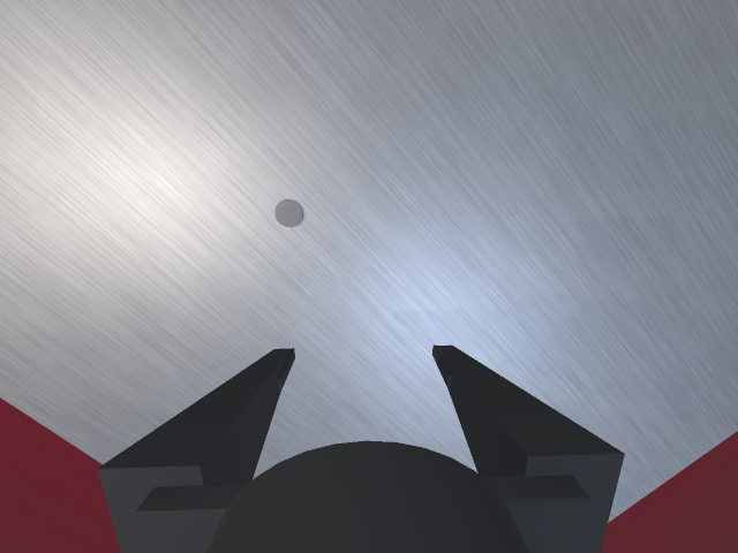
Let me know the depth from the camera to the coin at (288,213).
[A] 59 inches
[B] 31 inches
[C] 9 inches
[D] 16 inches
[C]
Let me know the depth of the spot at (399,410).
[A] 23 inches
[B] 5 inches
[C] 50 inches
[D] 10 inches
[D]
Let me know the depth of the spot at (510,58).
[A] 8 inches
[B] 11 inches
[A]
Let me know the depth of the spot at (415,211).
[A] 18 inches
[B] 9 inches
[B]
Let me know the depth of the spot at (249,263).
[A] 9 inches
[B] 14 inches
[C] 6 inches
[A]
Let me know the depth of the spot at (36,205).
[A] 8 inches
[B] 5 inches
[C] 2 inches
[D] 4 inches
[A]
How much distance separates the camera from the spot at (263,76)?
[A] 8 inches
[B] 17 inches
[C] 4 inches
[A]
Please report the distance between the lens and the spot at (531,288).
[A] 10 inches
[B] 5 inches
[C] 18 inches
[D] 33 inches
[A]
